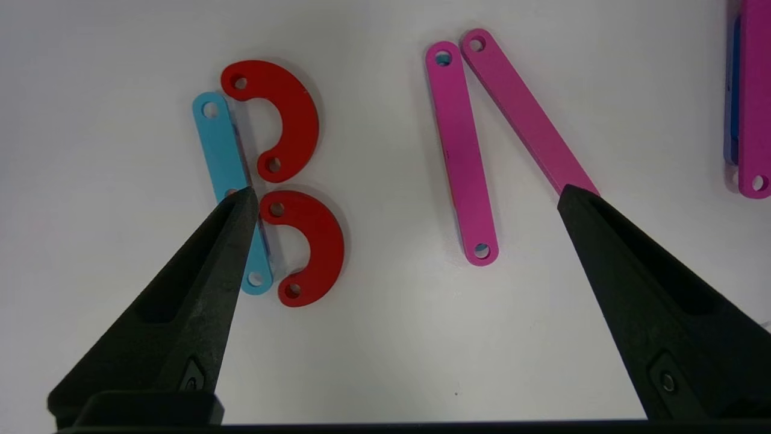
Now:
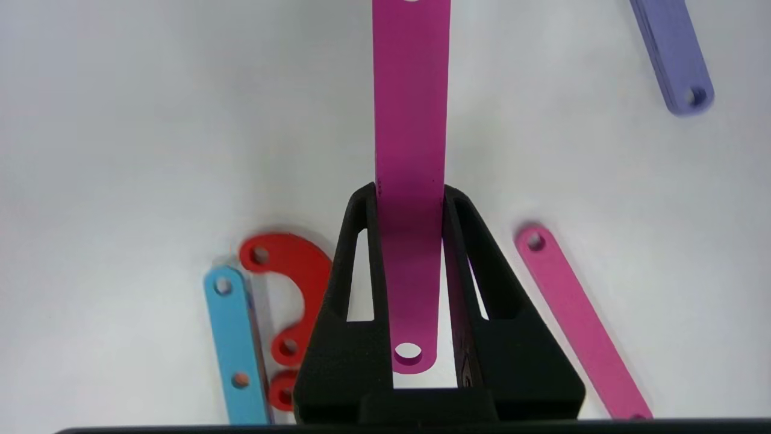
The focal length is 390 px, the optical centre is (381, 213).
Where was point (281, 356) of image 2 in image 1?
[268, 174]
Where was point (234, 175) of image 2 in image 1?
[210, 16]
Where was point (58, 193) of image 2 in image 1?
[56, 51]
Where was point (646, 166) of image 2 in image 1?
out of view
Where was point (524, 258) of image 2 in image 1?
[466, 55]
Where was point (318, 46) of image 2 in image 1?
out of view
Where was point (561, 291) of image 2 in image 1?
[504, 85]
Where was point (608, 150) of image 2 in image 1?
out of view
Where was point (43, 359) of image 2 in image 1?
[58, 208]
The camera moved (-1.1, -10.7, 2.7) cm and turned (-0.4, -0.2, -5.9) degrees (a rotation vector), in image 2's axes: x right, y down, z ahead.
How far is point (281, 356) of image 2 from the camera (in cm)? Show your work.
Same point in image 1: (268, 174)
Lens distortion: small
Without the rotation = (268, 174) rotated by (0.4, 0.2, 5.9) degrees = (274, 160)
Parallax in y = 160 - 356 = -196 px
Pixels from centre = 160 - 213 = -53 px
Depth = (focal length * move down - pixels from centre * move ahead) / parallax = (390 * (-10.7) - (-53) * 2.7) / (-196) = (-4173 - (-143.1)) / (-196) = -4029.9 / (-196) = 20.6 cm
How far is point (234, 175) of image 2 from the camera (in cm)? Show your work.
Same point in image 1: (210, 16)
Lens distortion: small
Without the rotation = (210, 16) rotated by (0.4, 0.2, 5.9) degrees = (232, -4)
Parallax in y = -4 - 175 = -179 px
Pixels from centre = -4 - 213 = -217 px
Depth = (focal length * move down - pixels from centre * move ahead) / parallax = (390 * (-10.7) - (-217) * 2.7) / (-179) = (-4173 - (-585.9)) / (-179) = -3587.1 / (-179) = 20.0 cm
